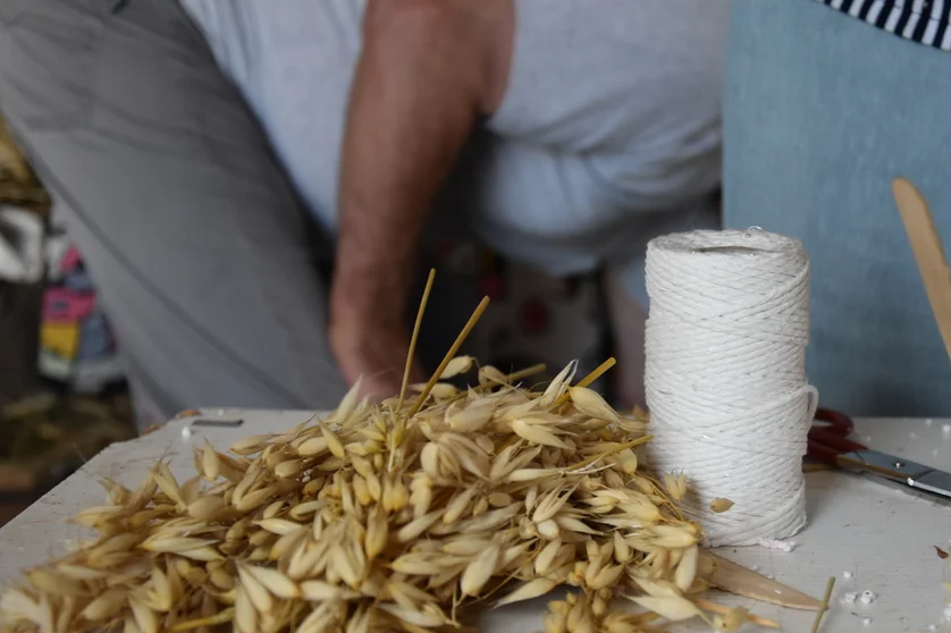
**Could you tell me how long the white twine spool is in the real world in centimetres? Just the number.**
12.6

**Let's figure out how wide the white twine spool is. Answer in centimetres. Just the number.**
6.5

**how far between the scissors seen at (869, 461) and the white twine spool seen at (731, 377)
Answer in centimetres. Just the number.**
12.8

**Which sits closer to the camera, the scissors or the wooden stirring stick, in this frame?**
wooden stirring stick

